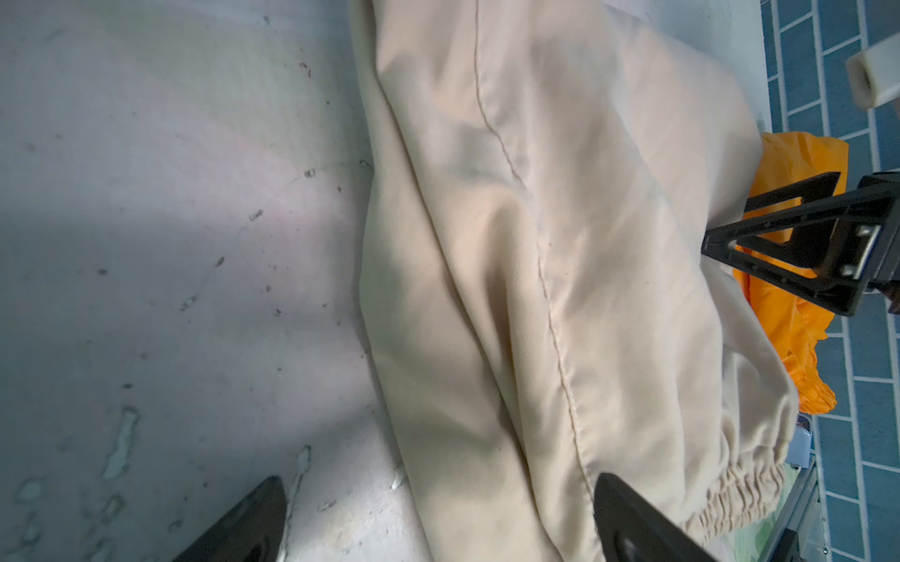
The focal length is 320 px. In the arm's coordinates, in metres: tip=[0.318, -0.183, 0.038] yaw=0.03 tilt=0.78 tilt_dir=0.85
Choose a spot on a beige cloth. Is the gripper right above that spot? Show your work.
Beige cloth: at (573, 354)
Going straight down, the gripper lands at: (392, 455)
Error right in the picture ≈ 0.049 m
Error up in the picture ≈ 0.035 m
Picture right, in the arm's axes = (cos(yaw), sin(yaw)) = (cos(0.03), sin(0.03)) = (1.000, 0.030)
Picture up, in the arm's axes = (-sin(yaw), cos(yaw)) = (-0.030, 1.000)
Move = error right · picture right + error up · picture up = 0.049 · (1.000, 0.030) + 0.035 · (-0.030, 1.000) = (0.048, 0.036) m
New position = tip + move = (0.318, -0.183) + (0.048, 0.036) = (0.366, -0.147) m
Distance to move = √(0.048² + 0.036²) = 0.060 m
Lined up (within 0.02 m)? 0.060 ≥ 0.02, so no
